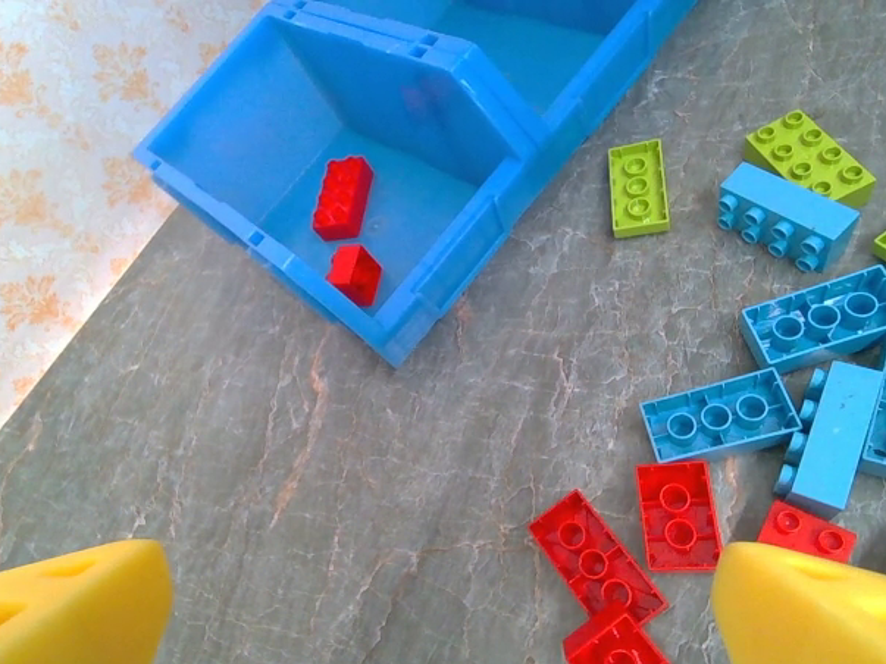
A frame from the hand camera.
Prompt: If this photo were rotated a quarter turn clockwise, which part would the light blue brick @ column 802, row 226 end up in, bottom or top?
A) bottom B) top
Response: A)

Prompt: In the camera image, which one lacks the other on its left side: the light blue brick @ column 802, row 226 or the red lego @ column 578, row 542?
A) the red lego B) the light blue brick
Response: A)

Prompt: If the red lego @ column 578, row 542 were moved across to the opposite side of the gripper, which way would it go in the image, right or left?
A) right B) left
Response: B)

